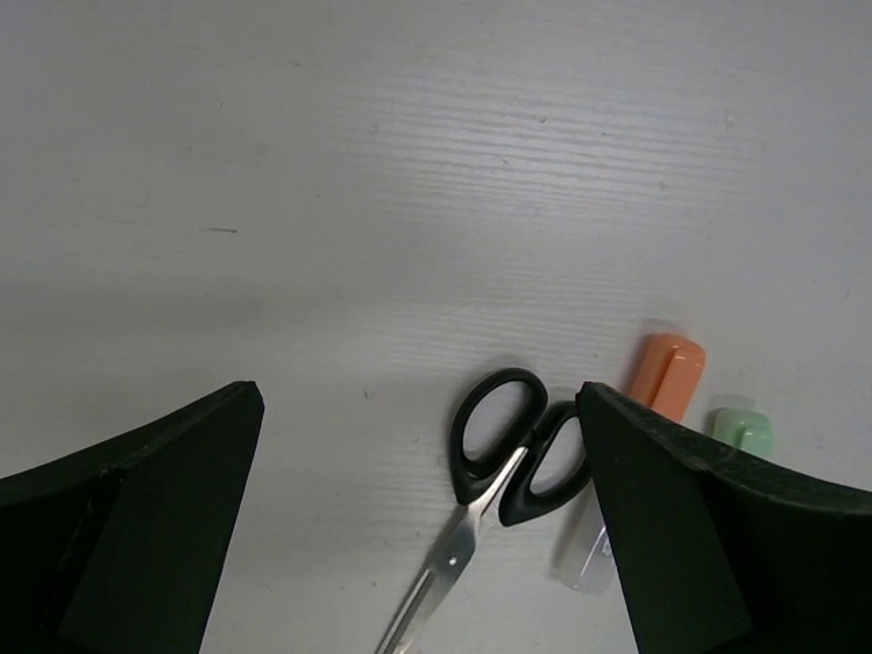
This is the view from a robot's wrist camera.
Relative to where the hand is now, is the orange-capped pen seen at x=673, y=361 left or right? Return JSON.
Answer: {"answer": "right"}
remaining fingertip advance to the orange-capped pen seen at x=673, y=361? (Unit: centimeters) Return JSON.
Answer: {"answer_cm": 4.5}
